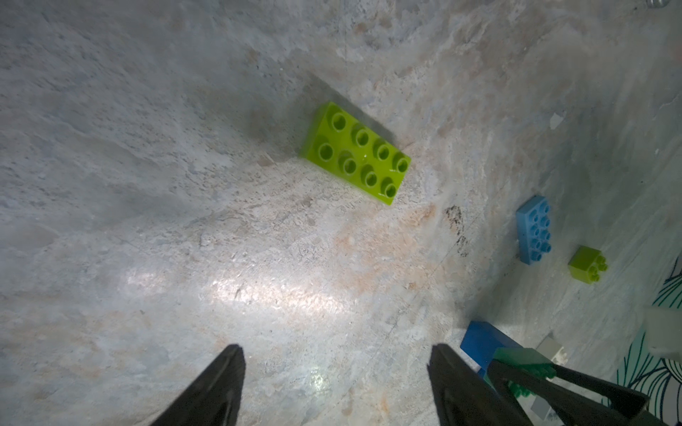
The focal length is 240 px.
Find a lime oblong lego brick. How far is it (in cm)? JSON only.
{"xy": [344, 147], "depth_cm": 13.6}
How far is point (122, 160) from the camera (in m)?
0.115
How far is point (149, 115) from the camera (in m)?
0.115
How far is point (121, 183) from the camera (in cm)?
11.8
